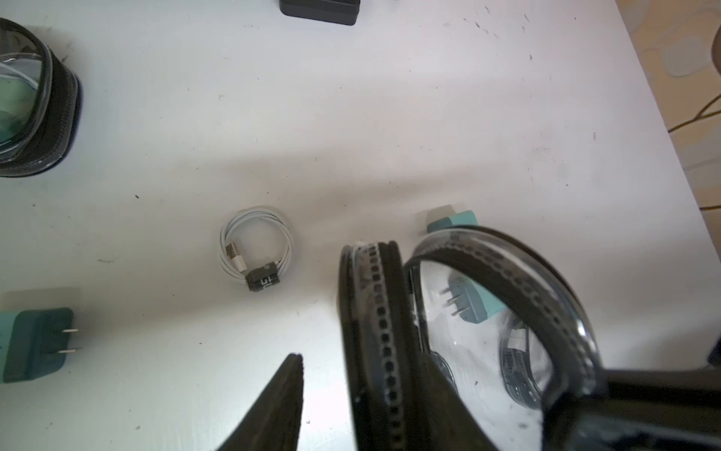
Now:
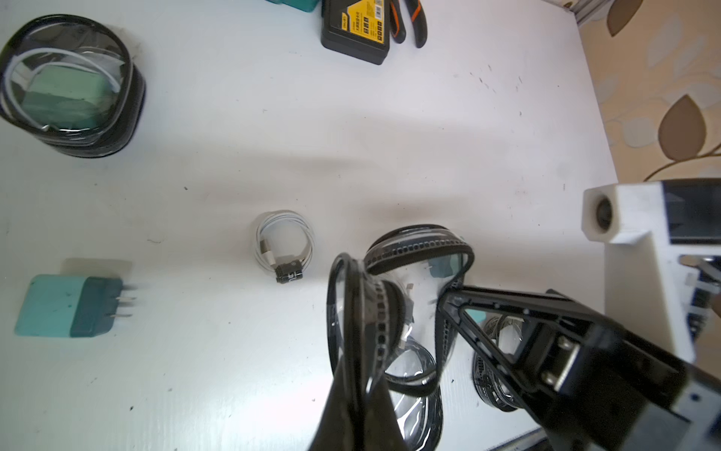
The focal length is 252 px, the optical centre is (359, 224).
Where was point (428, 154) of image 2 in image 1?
[421, 120]
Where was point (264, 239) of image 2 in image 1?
[231, 243]
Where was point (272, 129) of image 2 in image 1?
[231, 117]
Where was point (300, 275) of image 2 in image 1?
[276, 280]
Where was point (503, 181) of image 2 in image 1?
[517, 139]
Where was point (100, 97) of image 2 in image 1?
[17, 104]
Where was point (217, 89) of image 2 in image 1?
[164, 79]
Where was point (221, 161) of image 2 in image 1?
[175, 160]
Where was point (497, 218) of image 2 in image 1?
[513, 184]
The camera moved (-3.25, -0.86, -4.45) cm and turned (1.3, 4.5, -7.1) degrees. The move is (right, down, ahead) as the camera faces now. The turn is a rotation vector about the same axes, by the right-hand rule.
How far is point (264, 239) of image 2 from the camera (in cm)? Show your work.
In image 1: (231, 243)
Lens distortion: small
Corrected for the turn = (231, 243) rotated by (-1.3, -4.5, 7.1) degrees = (203, 232)
Shift in x = 203 - 264 = -61 px
Pixels from centre = 203 - 359 = -156 px
Depth = (focal length * move right - pixels from centre * move ahead) / shift = (252 * (-3.25) - (-156) * (-4.45)) / (-61) = (-819 - 694.2) / (-61) = -1513.2 / (-61) = 24.8 cm
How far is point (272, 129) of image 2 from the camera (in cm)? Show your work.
In image 1: (231, 117)
Lens distortion: small
Corrected for the turn = (231, 117) rotated by (-1.3, -4.5, 7.1) degrees = (221, 103)
Shift in x = 221 - 272 = -51 px
Pixels from centre = 221 - 359 = -138 px
Depth = (focal length * move right - pixels from centre * move ahead) / shift = (252 * (-3.25) - (-138) * (-4.45)) / (-51) = (-819 - 614.1) / (-51) = -1433.1 / (-51) = 28.1 cm
